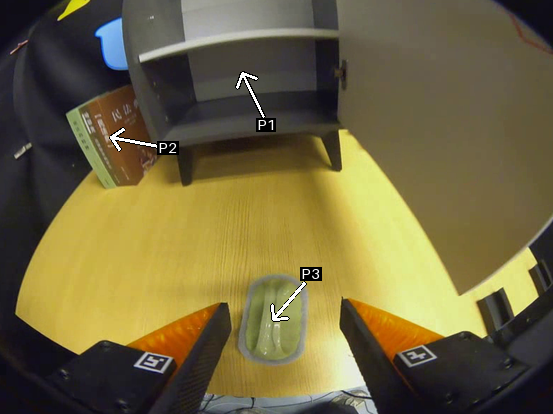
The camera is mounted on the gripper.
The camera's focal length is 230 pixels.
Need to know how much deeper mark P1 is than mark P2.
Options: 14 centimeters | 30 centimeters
14 centimeters
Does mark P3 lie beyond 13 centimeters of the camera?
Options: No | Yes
Yes
